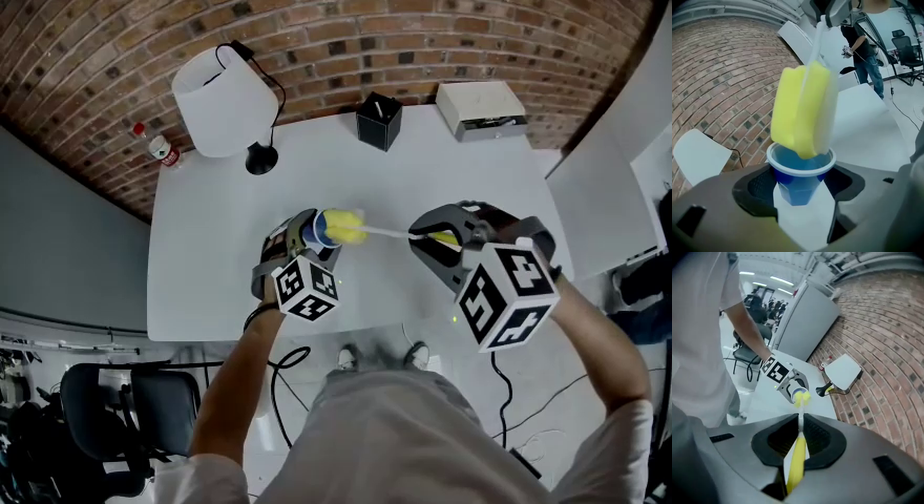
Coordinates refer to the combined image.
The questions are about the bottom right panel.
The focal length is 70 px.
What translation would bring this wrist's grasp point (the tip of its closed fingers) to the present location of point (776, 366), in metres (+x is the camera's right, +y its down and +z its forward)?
(-0.056, -0.083, 0.090)

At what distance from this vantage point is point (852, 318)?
558 mm

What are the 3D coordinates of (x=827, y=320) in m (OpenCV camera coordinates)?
(0.355, -0.716, 0.740)

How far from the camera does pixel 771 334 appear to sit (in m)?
1.02

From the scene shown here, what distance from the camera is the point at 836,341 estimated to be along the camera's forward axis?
756 mm

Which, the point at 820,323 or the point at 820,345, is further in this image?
the point at 820,345

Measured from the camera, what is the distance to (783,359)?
26.95 inches

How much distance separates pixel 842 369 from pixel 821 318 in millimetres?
751

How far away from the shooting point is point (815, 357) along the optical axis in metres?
1.09

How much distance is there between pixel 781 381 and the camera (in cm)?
22.8

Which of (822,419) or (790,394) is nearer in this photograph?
(822,419)

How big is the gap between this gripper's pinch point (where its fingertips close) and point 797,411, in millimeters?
335

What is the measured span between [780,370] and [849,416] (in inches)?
22.46

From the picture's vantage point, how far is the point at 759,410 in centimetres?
32.0

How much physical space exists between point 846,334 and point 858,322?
0.18 m

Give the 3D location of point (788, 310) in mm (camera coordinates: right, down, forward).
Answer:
(-118, -764, 673)

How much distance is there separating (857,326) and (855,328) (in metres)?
0.03

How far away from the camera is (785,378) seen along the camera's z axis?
230mm

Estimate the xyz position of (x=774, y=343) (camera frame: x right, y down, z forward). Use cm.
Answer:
(-32.0, -46.2, 93.8)

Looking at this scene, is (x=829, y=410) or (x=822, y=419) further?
(x=829, y=410)

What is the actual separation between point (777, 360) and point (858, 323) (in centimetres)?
86.3

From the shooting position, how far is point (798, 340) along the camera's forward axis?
3.031 ft

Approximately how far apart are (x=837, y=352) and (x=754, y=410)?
0.86m

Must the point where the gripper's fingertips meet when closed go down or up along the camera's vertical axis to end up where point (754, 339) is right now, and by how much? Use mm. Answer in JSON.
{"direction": "up", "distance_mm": 193}

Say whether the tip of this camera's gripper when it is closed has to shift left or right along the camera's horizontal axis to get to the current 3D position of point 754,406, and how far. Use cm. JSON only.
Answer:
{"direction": "left", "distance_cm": 20.4}

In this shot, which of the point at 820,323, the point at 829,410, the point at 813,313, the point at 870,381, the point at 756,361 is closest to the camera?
the point at 870,381

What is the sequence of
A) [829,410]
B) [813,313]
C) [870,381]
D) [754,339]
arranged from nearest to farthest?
1. [754,339]
2. [870,381]
3. [829,410]
4. [813,313]
